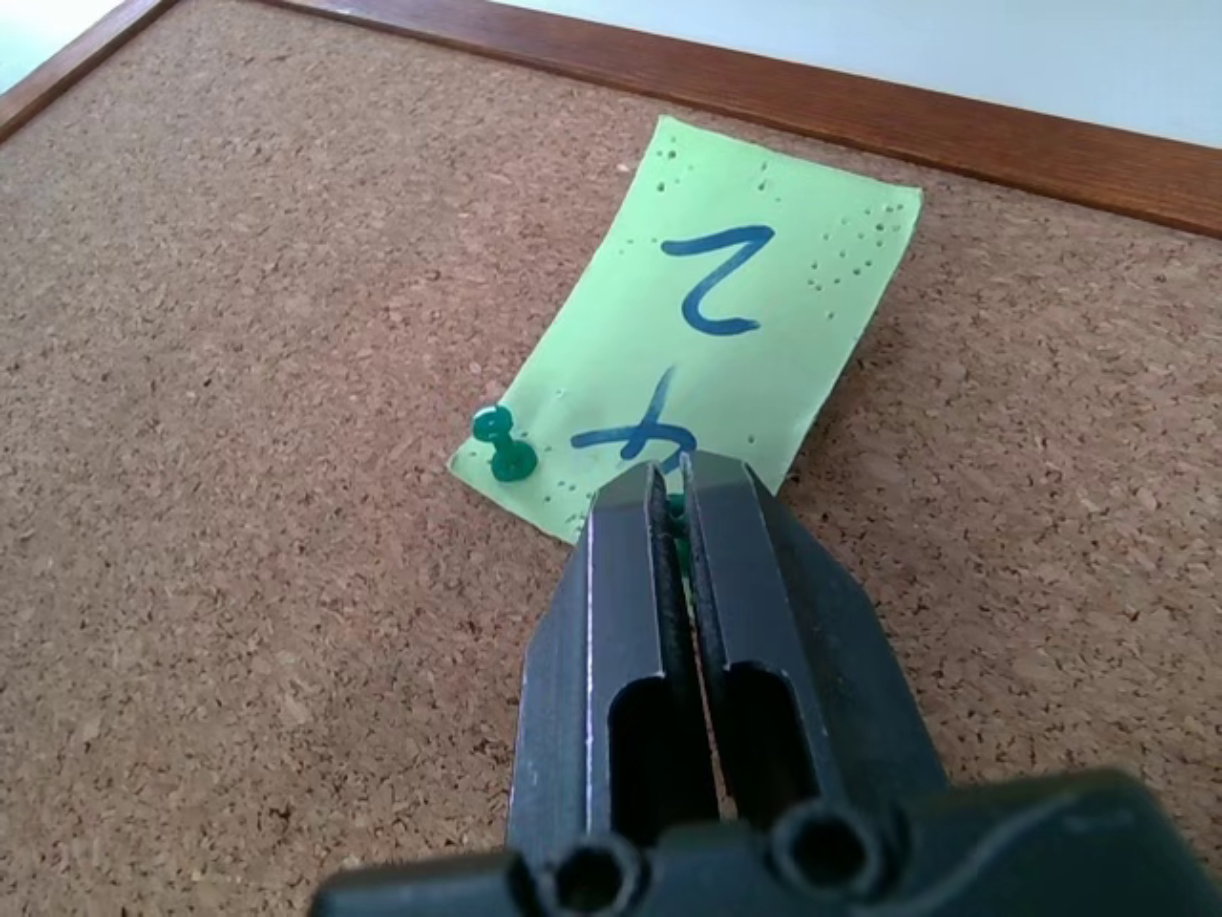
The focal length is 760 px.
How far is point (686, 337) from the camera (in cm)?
12.8
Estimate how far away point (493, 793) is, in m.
0.107
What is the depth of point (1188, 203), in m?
0.137
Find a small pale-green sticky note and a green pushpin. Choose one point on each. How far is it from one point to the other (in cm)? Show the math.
Small pale-green sticky note: at (715, 316), depth ≈ 12.9 cm
Green pushpin: at (516, 459), depth ≈ 13.0 cm
Difference in the image plane ≈ 4.2 cm
Depth difference = 13.0 − 12.9 = 0.1 cm
Straight-line distance = √(difference in the image plane² + depth difference²) = √(4.2² + 0.1²) = 4.2 cm
